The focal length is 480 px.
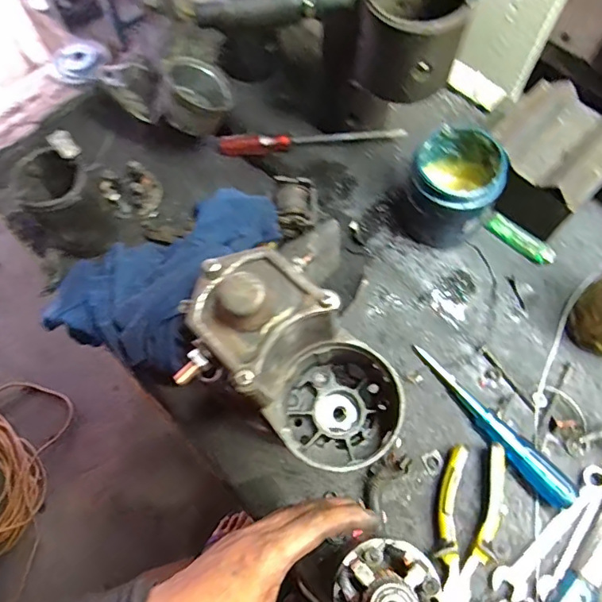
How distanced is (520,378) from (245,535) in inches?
12.68

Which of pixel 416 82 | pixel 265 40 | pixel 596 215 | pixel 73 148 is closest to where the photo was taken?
pixel 416 82

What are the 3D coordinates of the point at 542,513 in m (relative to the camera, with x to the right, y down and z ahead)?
(0.225, 0.198, 0.448)

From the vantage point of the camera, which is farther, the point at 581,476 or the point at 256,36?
the point at 256,36

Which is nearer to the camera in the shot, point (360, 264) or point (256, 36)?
point (360, 264)

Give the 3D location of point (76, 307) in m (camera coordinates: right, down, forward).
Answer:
(-0.239, 0.007, 0.512)

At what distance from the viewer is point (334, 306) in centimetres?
25.7

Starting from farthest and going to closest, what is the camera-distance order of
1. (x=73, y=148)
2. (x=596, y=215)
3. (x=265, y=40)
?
(x=265, y=40)
(x=596, y=215)
(x=73, y=148)

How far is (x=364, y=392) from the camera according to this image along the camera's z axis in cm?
34.0

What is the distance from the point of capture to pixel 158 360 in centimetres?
48.6

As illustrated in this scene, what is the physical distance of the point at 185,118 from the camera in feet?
1.884

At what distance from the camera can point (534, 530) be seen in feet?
1.452

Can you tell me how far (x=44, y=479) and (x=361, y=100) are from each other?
1274 mm

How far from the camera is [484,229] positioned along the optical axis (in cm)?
55.8

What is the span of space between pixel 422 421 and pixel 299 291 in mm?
291

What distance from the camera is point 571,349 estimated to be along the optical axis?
1.644 ft

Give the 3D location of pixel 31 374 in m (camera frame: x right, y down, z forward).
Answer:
(-0.795, 0.217, 1.420)

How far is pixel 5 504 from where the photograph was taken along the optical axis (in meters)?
1.268

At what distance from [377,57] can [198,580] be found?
439mm

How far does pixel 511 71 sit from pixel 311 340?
0.666 meters

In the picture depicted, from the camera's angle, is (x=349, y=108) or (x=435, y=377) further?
(x=349, y=108)

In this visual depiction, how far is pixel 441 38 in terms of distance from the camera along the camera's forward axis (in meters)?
0.386

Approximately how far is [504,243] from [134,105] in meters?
0.481
